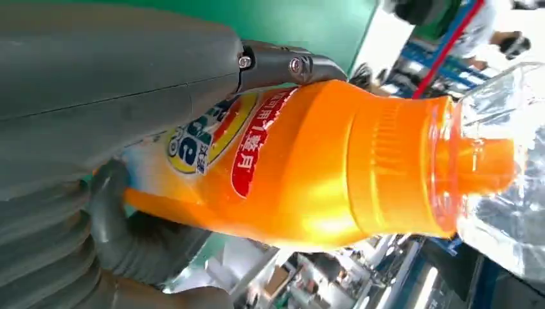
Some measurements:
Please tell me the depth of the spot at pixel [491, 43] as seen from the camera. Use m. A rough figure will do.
approx. 1.99 m
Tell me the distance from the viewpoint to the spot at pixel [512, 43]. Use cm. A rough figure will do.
approx. 191 cm
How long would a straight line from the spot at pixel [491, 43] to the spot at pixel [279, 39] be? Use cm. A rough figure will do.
approx. 227 cm
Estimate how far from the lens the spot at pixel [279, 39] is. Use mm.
approx. 470 mm
